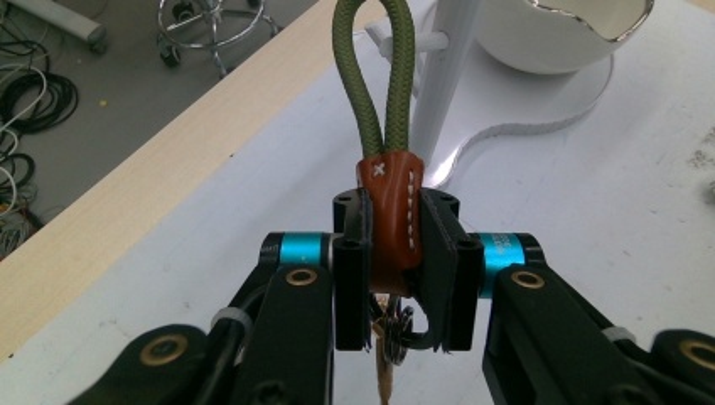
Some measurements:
Depth order question: does point (290, 49) come after point (54, 63) going away from the camera? Write 1 for yes and 0 for no.
0
Distance of point (166, 179) from the lens? Roughly is fine. Say it as you would aloud.
thirty-two centimetres
Depth estimate for point (515, 321), please. Roughly is fine. Say it as you would aloud.
six centimetres
Tell me: point (247, 19) or point (164, 378), which is nearer the camera?
point (164, 378)
What's the camera depth reading for point (537, 210)? Roughly is fine. Say it as you would aloud.
twenty-seven centimetres
What is the true 3D distance from point (164, 378) to point (166, 179)? Roughly is fine. Say it as you would aloud.
thirty centimetres
Point (247, 19) and point (54, 63): distance? Roughly is fine. Say it as you would aloud.
sixty-five centimetres
Tell me how far it is between point (515, 321) and point (537, 210). Roughly is fine. Say it as you would aloud.
twenty-four centimetres
